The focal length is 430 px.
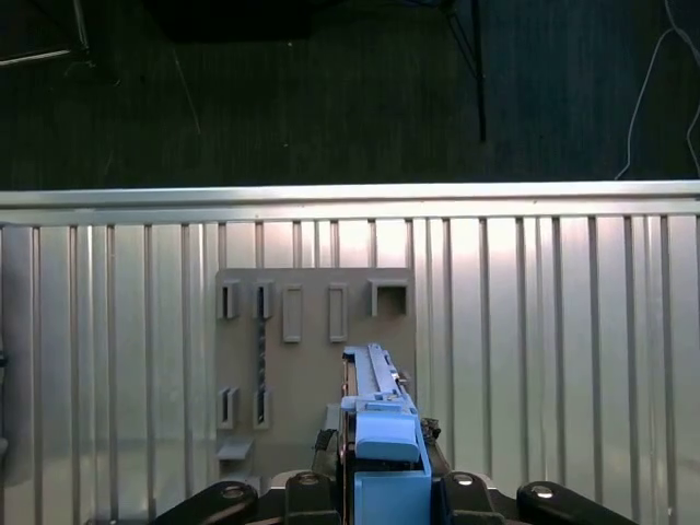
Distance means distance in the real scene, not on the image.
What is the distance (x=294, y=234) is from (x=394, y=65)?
3.323 ft

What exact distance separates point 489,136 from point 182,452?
1.17 m

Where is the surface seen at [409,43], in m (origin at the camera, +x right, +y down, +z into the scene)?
(0.177, -0.667, 1.278)

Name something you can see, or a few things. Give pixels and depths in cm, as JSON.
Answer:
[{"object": "grey slotted holder", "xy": [312, 350], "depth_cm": 44.6}, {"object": "disk", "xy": [378, 426], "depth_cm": 12.4}]

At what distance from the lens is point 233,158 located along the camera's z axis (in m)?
1.27

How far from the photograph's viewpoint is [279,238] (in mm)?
456

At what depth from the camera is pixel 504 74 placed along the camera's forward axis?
4.198ft

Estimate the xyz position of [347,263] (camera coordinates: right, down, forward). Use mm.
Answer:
(-3, -5, 456)

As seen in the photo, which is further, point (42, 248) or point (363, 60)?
point (363, 60)

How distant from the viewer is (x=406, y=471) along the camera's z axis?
0.12 m

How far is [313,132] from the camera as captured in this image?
1.28 metres

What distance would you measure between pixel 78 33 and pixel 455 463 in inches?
54.00

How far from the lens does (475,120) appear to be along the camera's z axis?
4.191ft

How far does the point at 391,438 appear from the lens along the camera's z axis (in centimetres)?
11.9

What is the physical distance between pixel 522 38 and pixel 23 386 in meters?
1.44

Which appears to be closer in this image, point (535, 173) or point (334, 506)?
point (334, 506)

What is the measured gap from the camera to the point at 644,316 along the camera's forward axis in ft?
1.51
